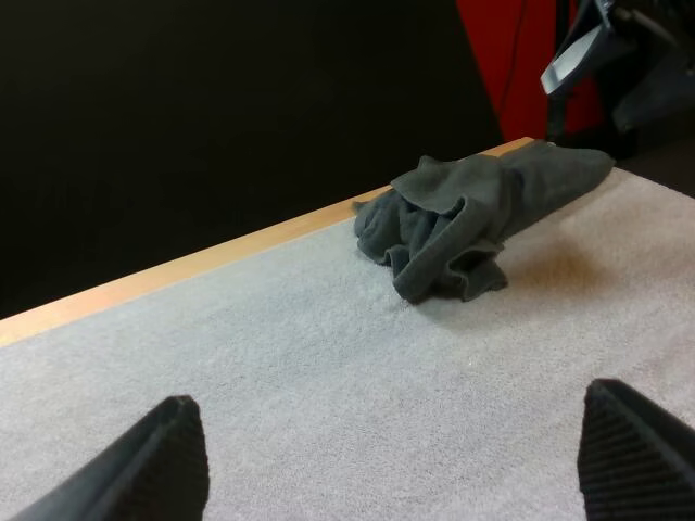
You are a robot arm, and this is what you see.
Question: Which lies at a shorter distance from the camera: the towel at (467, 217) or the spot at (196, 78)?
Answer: towel at (467, 217)

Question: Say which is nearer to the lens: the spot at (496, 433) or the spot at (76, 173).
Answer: spot at (496, 433)

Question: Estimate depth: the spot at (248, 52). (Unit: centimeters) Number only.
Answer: 113.9

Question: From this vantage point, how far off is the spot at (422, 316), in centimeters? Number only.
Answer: 65.1

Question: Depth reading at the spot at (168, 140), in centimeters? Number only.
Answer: 113.4

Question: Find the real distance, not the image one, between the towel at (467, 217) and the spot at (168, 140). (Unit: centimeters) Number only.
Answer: 67.4

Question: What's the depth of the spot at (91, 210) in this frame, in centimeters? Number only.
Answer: 112.5

